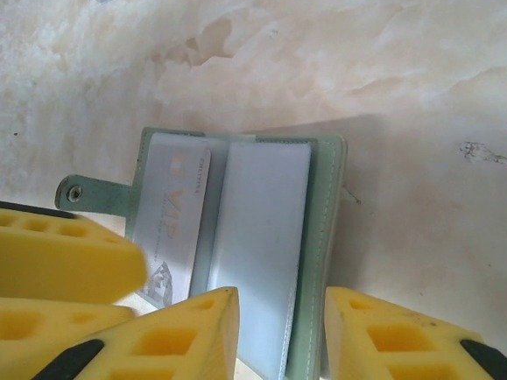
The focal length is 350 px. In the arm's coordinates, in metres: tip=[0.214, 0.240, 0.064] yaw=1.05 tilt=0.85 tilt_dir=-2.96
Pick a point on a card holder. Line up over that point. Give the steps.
Card holder: at (98, 196)
Where the gripper would land: (362, 279)
Offset right in the picture: about -0.158 m
Offset up in the picture: about 0.040 m
Picture right, in the arm's axes = (cos(yaw), sin(yaw)) = (cos(1.05), sin(1.05)) = (0.498, 0.867)
Picture up, in the arm's axes = (-sin(yaw), cos(yaw)) = (-0.867, 0.498)
Move = offset right * picture right + offset up * picture up = -0.158 * (0.498, 0.867) + 0.040 * (-0.867, 0.498) = (-0.113, -0.117) m
Target = tip + move = (0.214, 0.240) + (-0.113, -0.117) = (0.101, 0.123) m
Distance to move = sqrt((-0.113)^2 + (-0.117)^2) = 0.163 m
Lined up before moving (within 0.02 m)? 0.163 >= 0.02, so no
